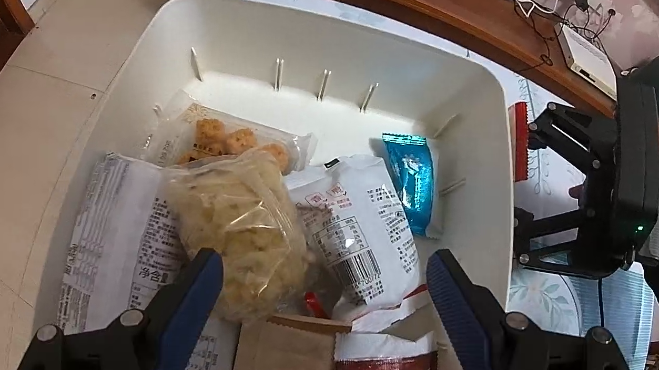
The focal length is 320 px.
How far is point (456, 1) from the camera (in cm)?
84.4
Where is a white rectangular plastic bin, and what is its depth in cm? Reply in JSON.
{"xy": [496, 109], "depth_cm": 19.8}
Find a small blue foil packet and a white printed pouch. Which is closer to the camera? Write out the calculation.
Small blue foil packet: pixel (409, 177), depth: about 23.0 cm
White printed pouch: pixel (360, 229), depth: about 17.5 cm
Depths: 17.5 < 23.0
Answer: white printed pouch
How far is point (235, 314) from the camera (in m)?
0.14
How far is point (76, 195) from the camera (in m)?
0.14
